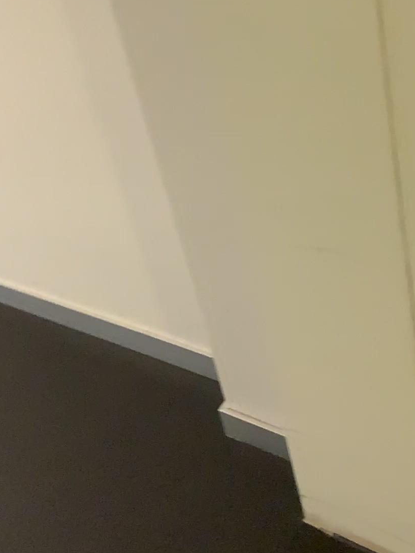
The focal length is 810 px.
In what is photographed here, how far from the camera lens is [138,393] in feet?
6.65

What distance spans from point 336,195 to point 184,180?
1.38 ft

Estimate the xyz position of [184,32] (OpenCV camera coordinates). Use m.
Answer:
(-0.03, -0.34, 1.09)

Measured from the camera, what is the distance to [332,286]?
3.87ft

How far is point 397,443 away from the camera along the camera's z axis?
4.30ft

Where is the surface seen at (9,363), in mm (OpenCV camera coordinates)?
(-529, 229, 2227)

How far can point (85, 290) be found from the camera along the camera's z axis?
214cm

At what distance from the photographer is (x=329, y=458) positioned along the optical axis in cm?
146

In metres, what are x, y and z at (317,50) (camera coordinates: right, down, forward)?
(0.13, -0.27, 0.94)

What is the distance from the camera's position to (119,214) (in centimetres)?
183

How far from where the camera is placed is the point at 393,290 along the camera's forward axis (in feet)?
3.63

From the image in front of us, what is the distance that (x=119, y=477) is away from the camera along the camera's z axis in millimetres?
1833

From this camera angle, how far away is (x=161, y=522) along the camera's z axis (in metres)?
1.71

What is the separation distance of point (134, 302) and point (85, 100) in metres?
0.56

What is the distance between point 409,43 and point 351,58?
8 centimetres

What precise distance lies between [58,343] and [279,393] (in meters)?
0.97
